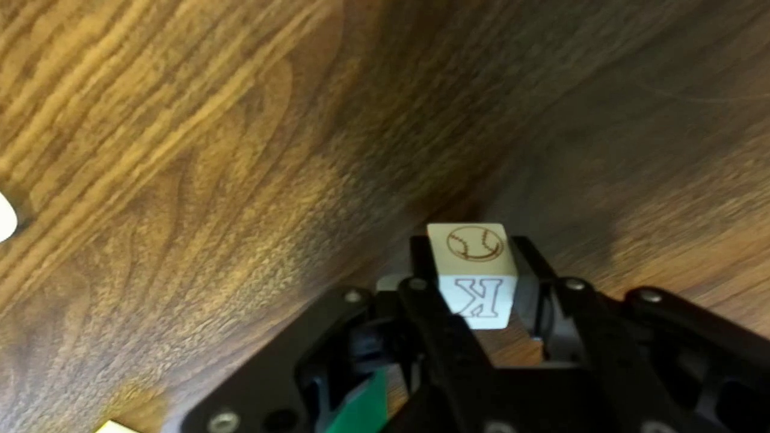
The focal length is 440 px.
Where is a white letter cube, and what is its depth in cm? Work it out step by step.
Position in the image: (475, 273)
Edges: (466, 223), (488, 329)
Size in pixels = √((488 − 466)² + (329 − 223)²) = 108 px
Real size ≈ 4.0 cm
Depth = focal length × real size ÷ size in pixels = 440 × 4.0 ÷ 108 = 16.3 cm
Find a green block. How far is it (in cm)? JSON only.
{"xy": [366, 405], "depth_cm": 20.4}
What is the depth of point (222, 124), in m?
0.164
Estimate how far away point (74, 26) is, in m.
0.144
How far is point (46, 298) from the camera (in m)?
0.205
